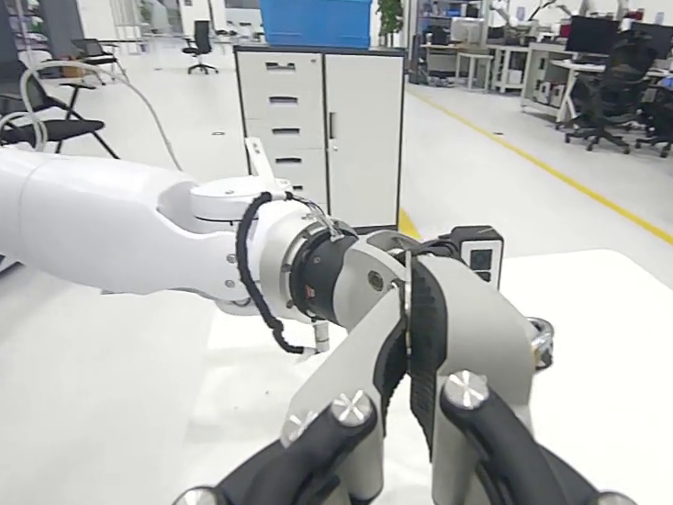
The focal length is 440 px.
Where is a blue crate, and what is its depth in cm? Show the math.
Pixel: (297, 15)
Edges: (261, 13), (370, 20)
Size in pixels = √((370 - 261)² + (20 - 13)²) = 109 px
Physical size ≈ 46.7 cm
Depth = focal length · physical size / size in pixels = 440 · 46.7 / 109 = 188.5 cm
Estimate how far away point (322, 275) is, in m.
0.263
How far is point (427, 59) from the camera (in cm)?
591.6
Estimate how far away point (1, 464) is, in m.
1.118
